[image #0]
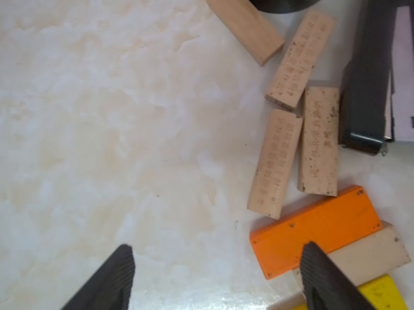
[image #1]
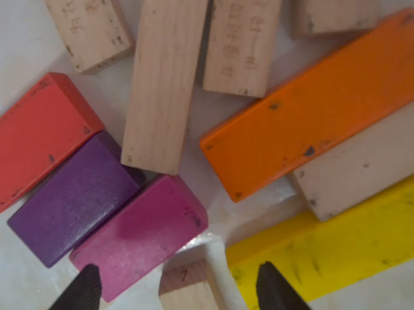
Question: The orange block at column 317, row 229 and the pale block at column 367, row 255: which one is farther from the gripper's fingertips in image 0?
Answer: the pale block

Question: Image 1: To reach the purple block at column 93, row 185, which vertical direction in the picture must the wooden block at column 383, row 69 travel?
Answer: down

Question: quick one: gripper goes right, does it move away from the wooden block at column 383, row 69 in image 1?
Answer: nope

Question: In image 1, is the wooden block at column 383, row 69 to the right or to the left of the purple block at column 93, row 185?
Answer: right

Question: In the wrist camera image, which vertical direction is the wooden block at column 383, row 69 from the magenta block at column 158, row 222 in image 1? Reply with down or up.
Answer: up

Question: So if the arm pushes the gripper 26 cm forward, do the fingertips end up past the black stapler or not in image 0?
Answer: yep

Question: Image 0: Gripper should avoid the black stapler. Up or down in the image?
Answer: down

